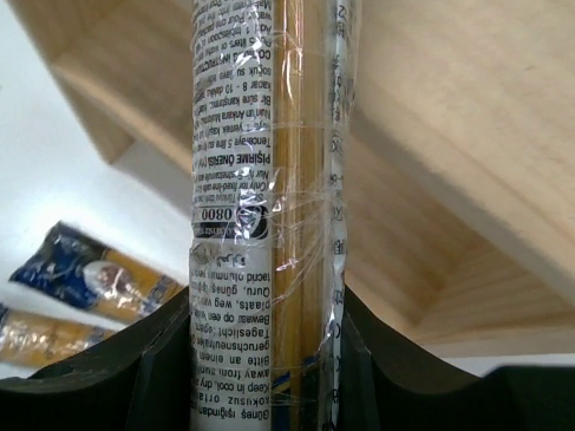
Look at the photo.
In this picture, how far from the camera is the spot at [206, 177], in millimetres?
96mm.
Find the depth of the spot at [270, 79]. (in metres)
0.093m.
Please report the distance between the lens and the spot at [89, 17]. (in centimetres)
38.9cm.
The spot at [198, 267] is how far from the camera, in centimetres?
9.6cm.
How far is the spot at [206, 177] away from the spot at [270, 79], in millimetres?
24mm.
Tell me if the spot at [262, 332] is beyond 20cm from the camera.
Nope.
